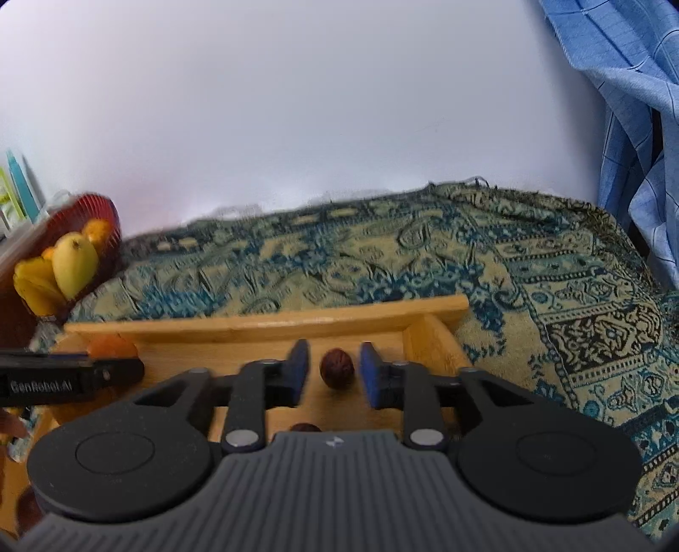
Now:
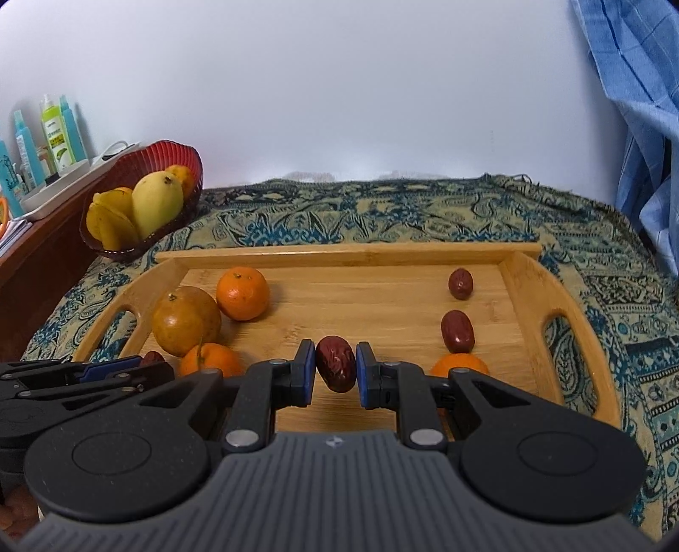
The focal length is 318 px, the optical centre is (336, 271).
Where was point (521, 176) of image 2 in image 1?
[474, 180]
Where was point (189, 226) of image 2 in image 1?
[95, 292]
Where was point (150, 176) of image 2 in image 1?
[62, 240]
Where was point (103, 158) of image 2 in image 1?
[48, 211]
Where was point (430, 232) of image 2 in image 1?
[331, 282]
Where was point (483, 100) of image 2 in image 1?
[420, 94]
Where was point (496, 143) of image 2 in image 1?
[443, 142]
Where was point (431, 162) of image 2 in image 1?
[367, 176]
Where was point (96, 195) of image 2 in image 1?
[18, 267]
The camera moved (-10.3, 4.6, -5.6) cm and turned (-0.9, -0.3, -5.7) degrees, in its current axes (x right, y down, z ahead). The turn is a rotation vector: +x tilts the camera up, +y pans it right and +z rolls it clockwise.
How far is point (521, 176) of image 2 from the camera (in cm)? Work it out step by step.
Match in image 1: (474, 180)
Lens distortion: too large to triangulate
Depth ≈ 44.2 cm
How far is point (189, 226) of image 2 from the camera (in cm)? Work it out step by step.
Match in image 1: (95, 292)
Lens distortion: too large to triangulate
Depth ≈ 34.4 cm
